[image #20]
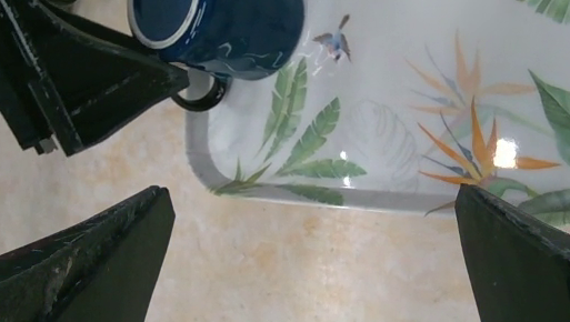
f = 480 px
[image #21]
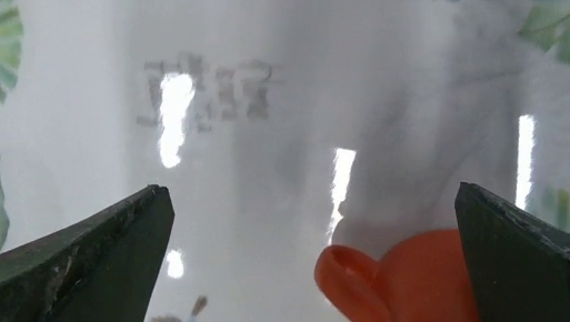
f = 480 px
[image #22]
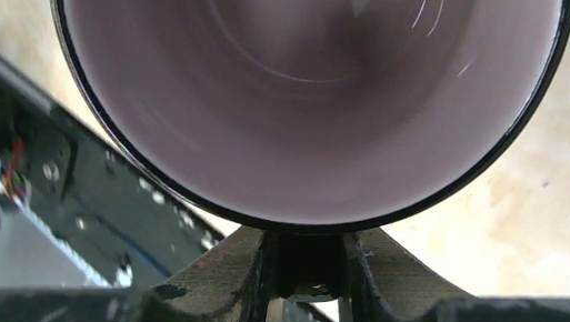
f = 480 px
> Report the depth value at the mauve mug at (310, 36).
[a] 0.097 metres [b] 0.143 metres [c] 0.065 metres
b
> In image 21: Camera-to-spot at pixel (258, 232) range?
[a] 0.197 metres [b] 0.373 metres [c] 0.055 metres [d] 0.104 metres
a
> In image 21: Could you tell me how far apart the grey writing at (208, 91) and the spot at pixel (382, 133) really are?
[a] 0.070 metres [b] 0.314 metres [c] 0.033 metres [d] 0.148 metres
a
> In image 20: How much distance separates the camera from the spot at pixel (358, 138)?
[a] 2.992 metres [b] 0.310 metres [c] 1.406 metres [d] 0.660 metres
b
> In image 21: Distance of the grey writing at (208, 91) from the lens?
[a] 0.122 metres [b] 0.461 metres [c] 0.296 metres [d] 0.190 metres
d
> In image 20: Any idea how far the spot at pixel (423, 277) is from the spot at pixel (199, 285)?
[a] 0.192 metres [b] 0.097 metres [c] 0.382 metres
a
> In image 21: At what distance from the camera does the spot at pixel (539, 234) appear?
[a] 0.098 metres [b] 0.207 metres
a
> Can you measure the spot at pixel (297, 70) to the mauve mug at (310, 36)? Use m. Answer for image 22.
0.011 metres
